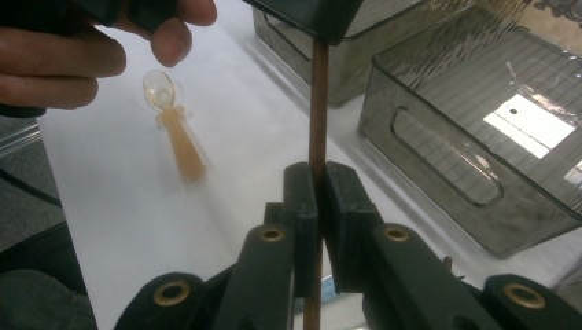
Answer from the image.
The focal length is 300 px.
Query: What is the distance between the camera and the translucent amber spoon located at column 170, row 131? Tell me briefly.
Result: Approximately 274 mm.
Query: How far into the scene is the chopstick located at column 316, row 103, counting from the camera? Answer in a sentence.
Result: The camera is 86 mm from the chopstick located at column 316, row 103.
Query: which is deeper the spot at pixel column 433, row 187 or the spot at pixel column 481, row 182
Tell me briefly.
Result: the spot at pixel column 433, row 187
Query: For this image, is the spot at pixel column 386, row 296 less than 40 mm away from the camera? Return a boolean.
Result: false
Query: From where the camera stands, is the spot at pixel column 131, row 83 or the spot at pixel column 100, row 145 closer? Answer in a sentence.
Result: I'd say the spot at pixel column 100, row 145.
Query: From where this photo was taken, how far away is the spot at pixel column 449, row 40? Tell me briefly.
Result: 264 mm.
